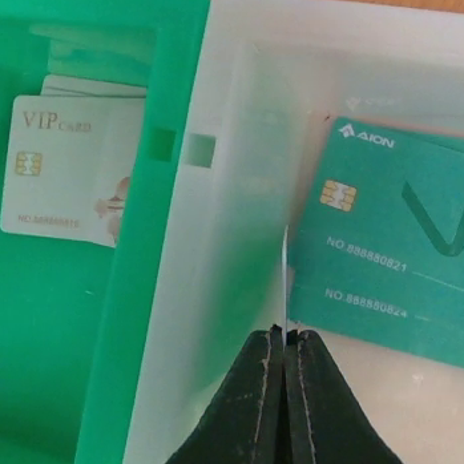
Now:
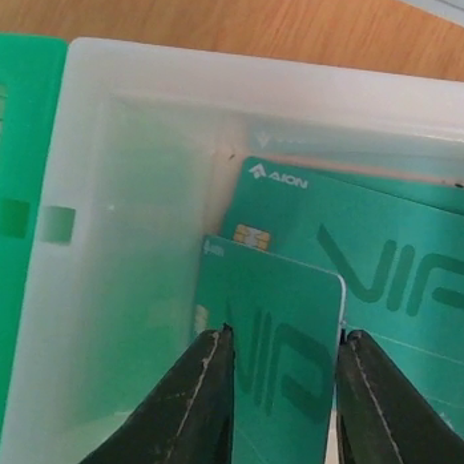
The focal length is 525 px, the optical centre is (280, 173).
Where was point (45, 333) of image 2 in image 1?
[187, 242]
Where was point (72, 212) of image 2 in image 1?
[213, 139]
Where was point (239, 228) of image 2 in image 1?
[328, 183]
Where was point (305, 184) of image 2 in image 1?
[391, 143]
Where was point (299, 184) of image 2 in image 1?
[386, 143]
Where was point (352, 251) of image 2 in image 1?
[440, 209]
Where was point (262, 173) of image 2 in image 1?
[351, 133]
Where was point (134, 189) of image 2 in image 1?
[258, 128]
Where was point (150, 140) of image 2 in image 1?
[272, 86]
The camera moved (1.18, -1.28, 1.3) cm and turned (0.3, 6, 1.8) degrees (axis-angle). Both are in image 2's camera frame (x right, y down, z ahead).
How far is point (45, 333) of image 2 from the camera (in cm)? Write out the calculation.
Match in image 1: (187, 242)
Lens distortion: small
Without the rotation = (187, 242) rotated by (-0.3, -6, -1.8) degrees = (131, 250)
Shift in x = 131 − 45 = 86 px
Pixels from centre = 131 − 280 = -149 px
Depth = (focal length × move right − pixels from centre × move ahead) / shift = (525 × 1.18 − (-149) × 1.3) / 86 = (619.5 − (-193.7)) / 86 = 813.2 / 86 = 9.5 cm
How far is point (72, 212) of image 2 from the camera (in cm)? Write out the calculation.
Match in image 1: (213, 139)
Lens distortion: small
Without the rotation = (213, 139) rotated by (-0.3, -6, -1.8) degrees = (155, 144)
Shift in x = 155 − 72 = 83 px
Pixels from centre = 155 − 280 = -125 px
Depth = (focal length × move right − pixels from centre × move ahead) / shift = (525 × 1.18 − (-125) × 1.3) / 83 = (619.5 − (-162.5)) / 83 = 782 / 83 = 9.4 cm
